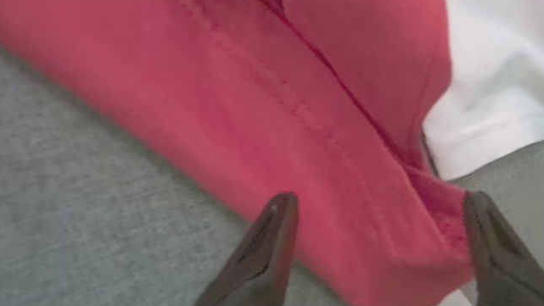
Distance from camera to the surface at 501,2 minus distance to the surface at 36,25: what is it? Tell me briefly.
It's 5.9cm deeper.
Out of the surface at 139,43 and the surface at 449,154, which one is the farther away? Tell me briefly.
The surface at 449,154 is further.
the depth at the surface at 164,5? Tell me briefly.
Depth: 12.1cm.
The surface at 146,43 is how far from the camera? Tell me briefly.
The depth is 11.7cm.
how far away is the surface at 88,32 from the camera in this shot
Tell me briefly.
Looks like 11.2cm.
